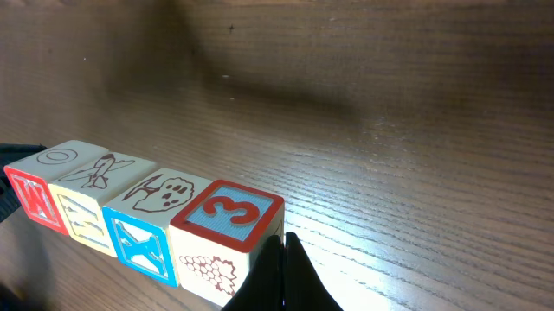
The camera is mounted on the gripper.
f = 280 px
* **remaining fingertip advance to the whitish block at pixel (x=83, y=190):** 23 mm
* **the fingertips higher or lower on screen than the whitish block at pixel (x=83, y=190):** lower
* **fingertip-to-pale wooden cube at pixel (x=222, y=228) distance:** 20 mm
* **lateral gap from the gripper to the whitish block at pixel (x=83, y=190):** 76 mm to the left
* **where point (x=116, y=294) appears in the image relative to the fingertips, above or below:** below
